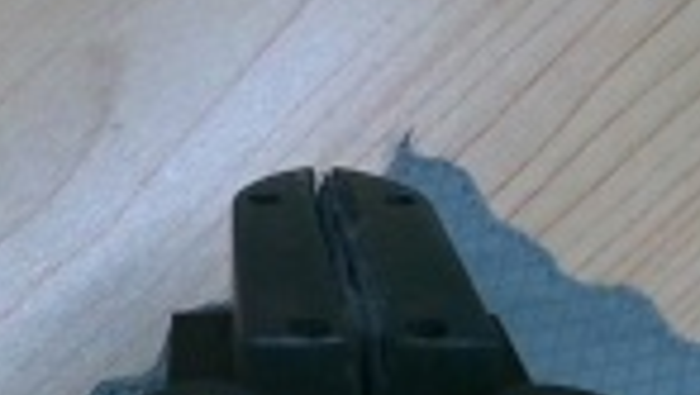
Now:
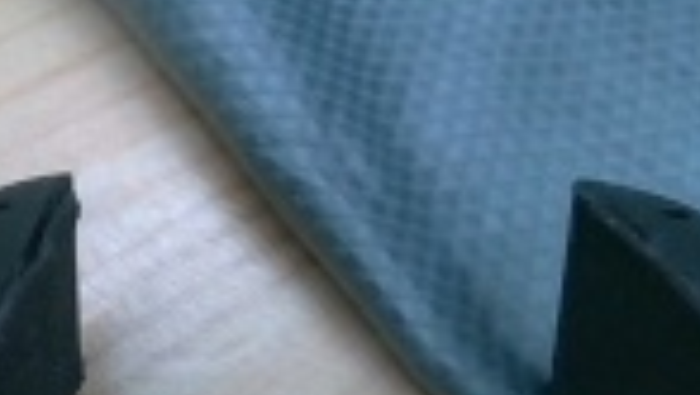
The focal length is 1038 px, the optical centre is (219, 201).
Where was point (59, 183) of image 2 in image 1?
on the gripper
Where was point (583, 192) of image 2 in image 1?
on the gripper
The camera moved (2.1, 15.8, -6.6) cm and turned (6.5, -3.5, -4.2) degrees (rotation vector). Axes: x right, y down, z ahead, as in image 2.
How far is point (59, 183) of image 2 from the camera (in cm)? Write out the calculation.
Match in image 1: it moves with the camera, so can't triangulate
Estimated depth ≈ 9.3 cm
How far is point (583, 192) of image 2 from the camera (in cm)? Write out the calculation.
Match in image 1: it moves with the camera, so can't triangulate
Estimated depth ≈ 9.0 cm
